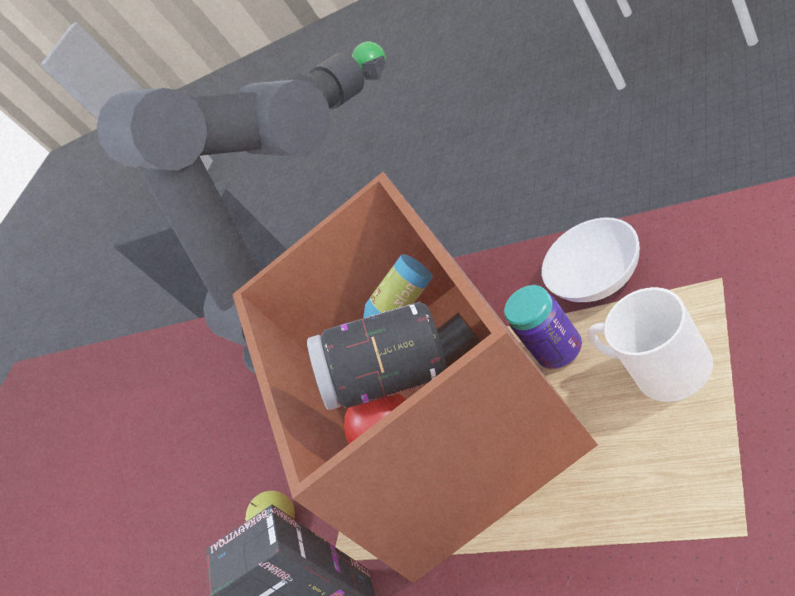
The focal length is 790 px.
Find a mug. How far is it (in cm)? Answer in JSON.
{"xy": [649, 330], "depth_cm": 88.9}
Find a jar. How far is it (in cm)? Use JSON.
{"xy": [377, 356], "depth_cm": 80.1}
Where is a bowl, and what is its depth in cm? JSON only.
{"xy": [591, 260], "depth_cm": 103.8}
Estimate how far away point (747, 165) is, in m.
1.961
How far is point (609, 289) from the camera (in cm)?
94.8
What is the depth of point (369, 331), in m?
0.812
